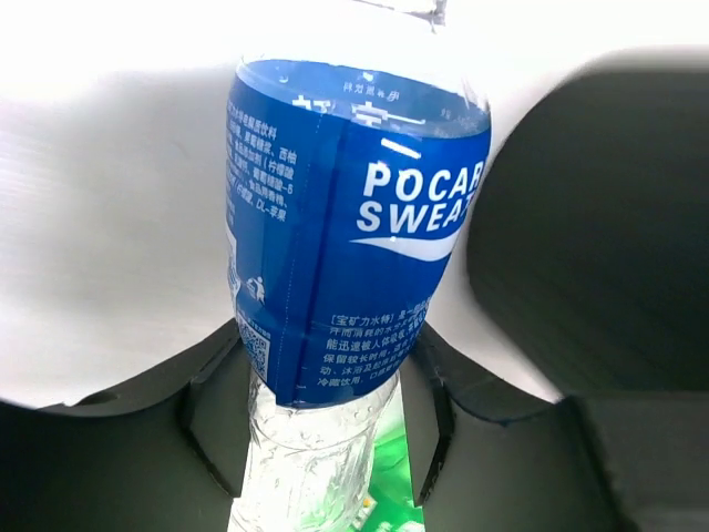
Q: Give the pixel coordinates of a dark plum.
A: not found
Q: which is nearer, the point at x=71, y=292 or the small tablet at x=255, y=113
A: not in this picture
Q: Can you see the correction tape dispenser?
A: nope
Q: Point to the blue-labelled bottle.
A: x=355, y=254
